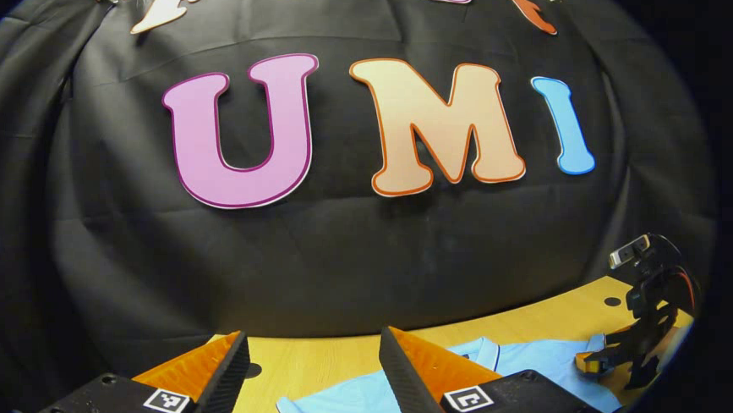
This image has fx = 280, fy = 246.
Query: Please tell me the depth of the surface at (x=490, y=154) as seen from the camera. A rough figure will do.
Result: 19 in or so.
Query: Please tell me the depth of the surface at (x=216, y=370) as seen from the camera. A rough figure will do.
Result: 3 in or so.
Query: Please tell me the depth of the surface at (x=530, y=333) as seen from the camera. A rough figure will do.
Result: 16 in or so.
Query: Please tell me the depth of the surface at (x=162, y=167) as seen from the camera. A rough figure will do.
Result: 15 in or so.
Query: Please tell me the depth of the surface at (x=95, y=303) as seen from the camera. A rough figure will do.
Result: 14 in or so.
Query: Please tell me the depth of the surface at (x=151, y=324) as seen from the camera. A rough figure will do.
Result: 15 in or so.
